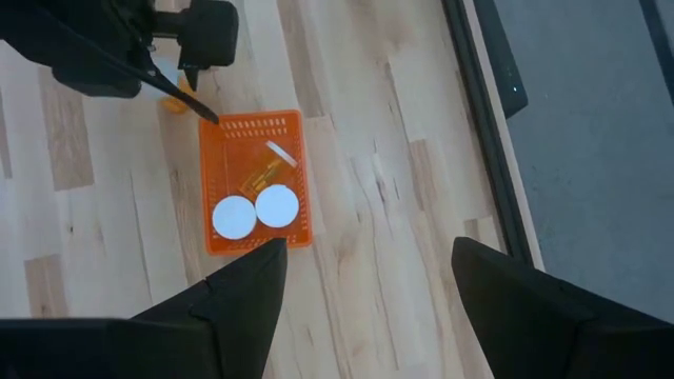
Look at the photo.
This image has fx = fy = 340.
the basket located at <230, 164> left/right from fingers - Left by 14 cm
remaining stroke from the fingertips to the basket located at <230, 164> - 31 cm
